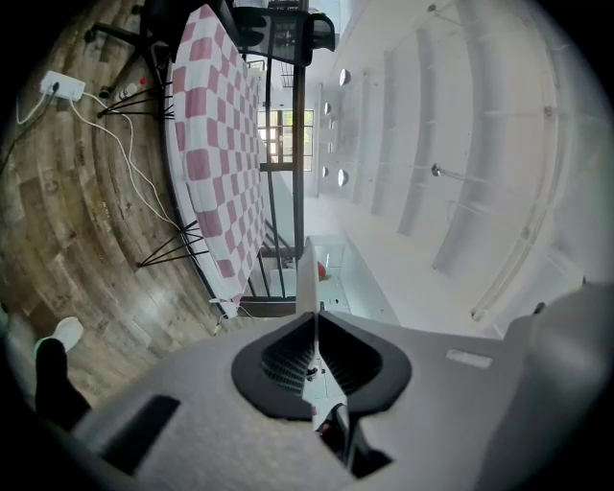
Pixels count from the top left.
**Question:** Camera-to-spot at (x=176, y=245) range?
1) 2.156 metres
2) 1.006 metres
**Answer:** 2

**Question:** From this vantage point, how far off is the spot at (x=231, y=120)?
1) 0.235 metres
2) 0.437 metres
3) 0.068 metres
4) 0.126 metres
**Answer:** 2

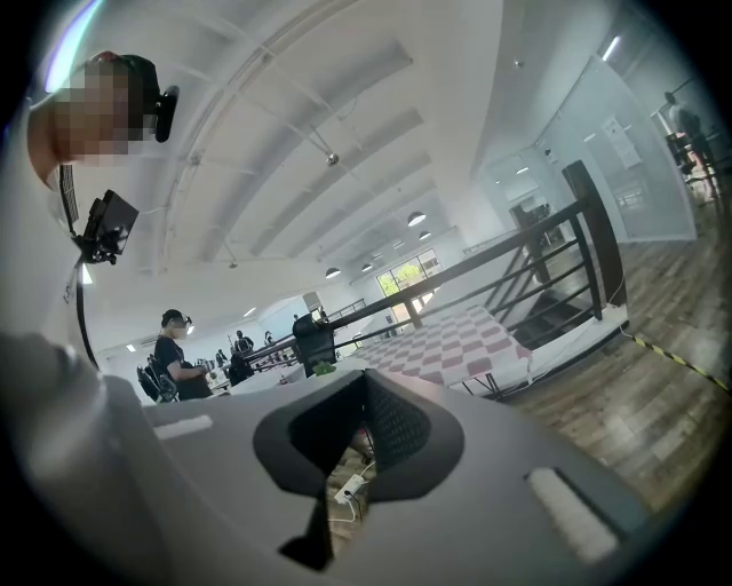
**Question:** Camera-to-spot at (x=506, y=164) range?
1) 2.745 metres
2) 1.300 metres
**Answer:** 1

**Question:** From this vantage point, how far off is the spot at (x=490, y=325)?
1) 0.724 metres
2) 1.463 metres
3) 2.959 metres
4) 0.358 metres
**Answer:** 1

